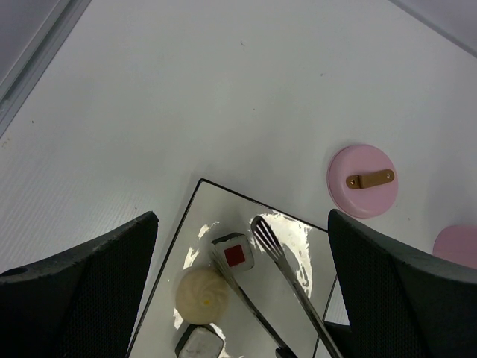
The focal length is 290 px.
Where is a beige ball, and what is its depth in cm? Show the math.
Position in the image: (203, 291)
Opposite edges: (176, 296), (228, 296)
Size in pixels = 228 - 176 = 52 px
True size ≈ 5.7 cm
Distance from the camera = focal length × true size / size in pixels = 290 × 5.7 / 52 = 31.8 cm
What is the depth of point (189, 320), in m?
0.311
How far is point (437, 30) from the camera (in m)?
0.537
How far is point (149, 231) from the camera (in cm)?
13.6
